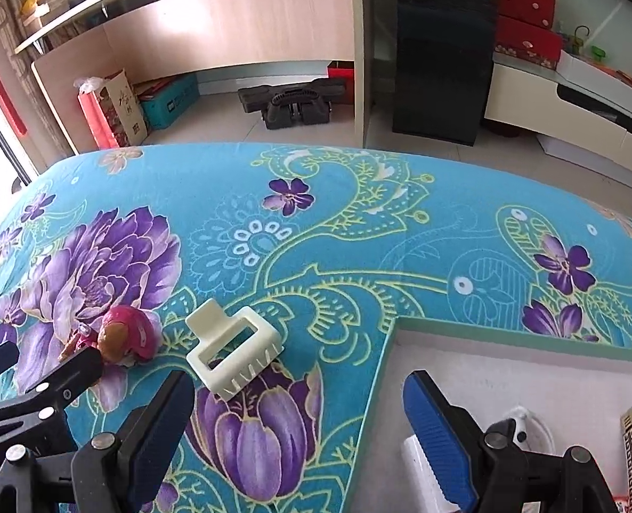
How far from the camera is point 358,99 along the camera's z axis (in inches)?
32.44

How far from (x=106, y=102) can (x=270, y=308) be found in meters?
1.30

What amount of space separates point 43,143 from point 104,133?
0.34m

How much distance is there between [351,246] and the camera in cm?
24.1

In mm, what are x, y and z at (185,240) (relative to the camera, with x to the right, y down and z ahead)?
(-110, -15, 259)

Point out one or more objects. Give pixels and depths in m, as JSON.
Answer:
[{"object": "blue flowered cloth", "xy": [351, 242], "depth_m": 0.242}, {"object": "white-lined tray", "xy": [538, 349], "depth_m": 0.165}]

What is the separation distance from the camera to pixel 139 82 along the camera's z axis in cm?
130.4

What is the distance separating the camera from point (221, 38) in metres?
1.11

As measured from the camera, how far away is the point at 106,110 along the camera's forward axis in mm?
1024

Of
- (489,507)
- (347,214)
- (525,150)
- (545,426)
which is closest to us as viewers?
(489,507)

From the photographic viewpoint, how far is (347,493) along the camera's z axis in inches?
4.70

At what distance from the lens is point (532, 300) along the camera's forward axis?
0.20 metres

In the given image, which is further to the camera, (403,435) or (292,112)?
(292,112)

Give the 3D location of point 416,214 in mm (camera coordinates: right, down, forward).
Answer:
(81, -35, 255)

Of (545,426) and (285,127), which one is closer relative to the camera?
(545,426)

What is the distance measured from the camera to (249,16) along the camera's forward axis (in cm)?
101.7

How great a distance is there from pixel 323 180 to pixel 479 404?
217mm

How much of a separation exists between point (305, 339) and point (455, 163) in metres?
0.23
